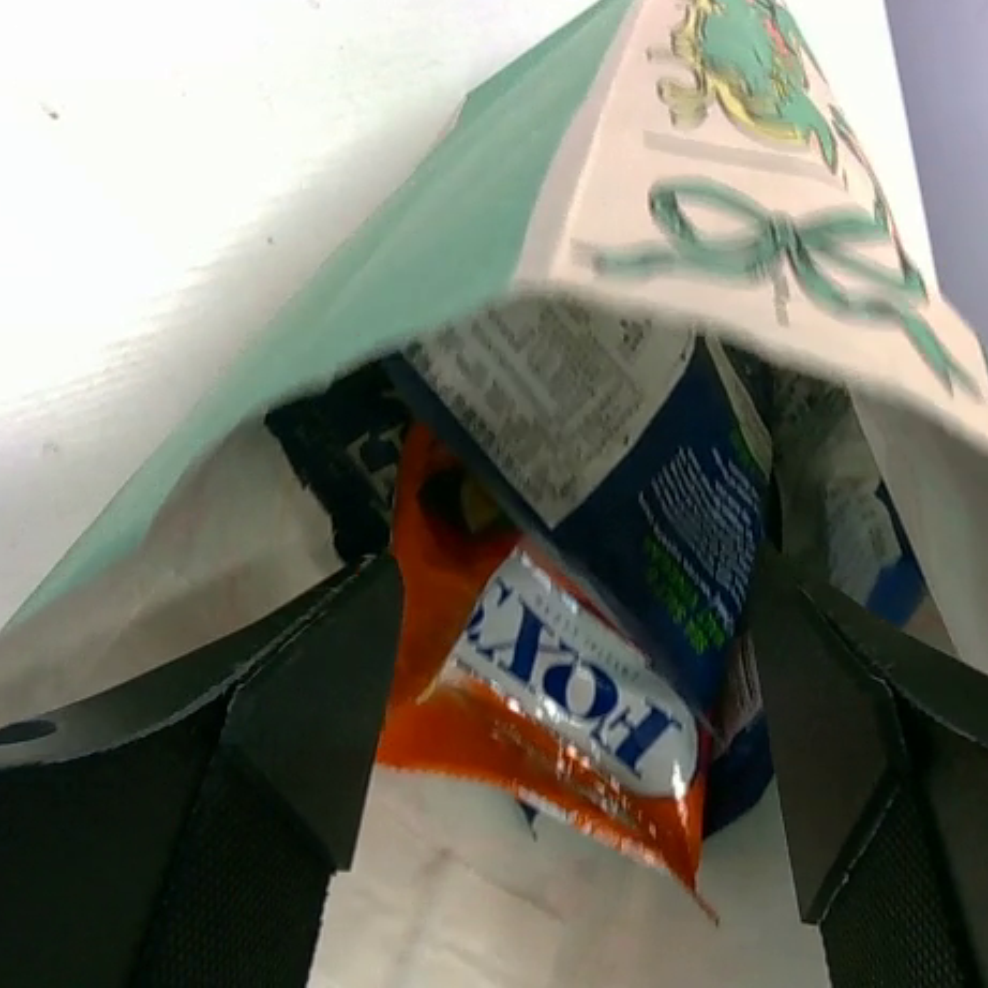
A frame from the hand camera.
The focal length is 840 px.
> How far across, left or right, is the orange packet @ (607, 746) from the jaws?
0.7 cm right
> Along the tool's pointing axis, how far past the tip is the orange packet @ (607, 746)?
1.6 cm
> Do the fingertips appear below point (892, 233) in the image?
yes
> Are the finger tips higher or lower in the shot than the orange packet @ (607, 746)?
higher
